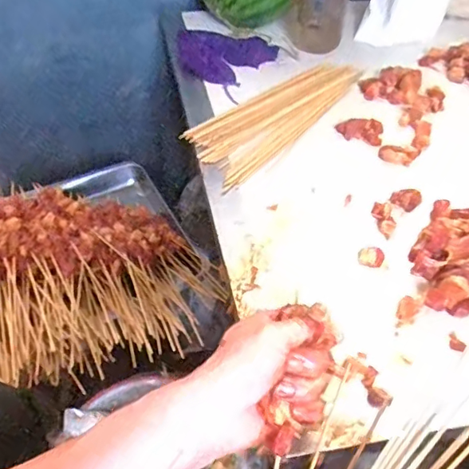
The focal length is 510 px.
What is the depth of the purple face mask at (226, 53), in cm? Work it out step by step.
Edge pixels: (177, 46), (277, 56)
Actual size ≈ 15.9 cm
Size in the image = √((277 - 177)² + (56 - 46)²) = 100 px
Distance = focal length × actual size / size in the image = 510 × 15.9 / 100 = 81.1 cm
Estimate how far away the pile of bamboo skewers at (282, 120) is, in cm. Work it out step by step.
Edge pixels: (197, 156), (361, 74)
Actual size ≈ 25.1 cm
Size in the image = √((361 - 197)² + (156 - 74)²) = 183 px
Distance = focal length × actual size / size in the image = 510 × 25.1 / 183 = 70.0 cm
